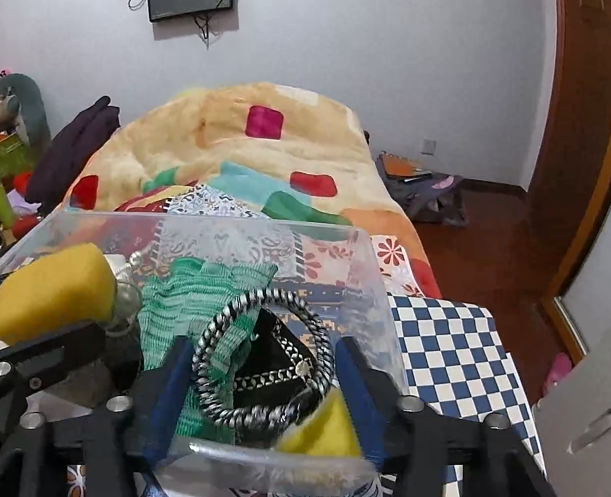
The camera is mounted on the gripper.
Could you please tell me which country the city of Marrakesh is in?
Marrakesh is in Morocco.
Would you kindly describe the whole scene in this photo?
A clear plastic container holding a green cloth and other small items sits in the foreground, with a black and blue gripper in front of it and a braided black and silver ring between the gripper's jaws. Behind it is a bed with a colourful patterned cover against a pale wall. To the right there is a reddish-brown floor and a brown door.
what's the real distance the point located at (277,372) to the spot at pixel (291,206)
Around 31.6 centimeters.
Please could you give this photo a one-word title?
Bedroom
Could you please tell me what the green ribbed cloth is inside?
The green ribbed cloth is inside a clear plastic container.
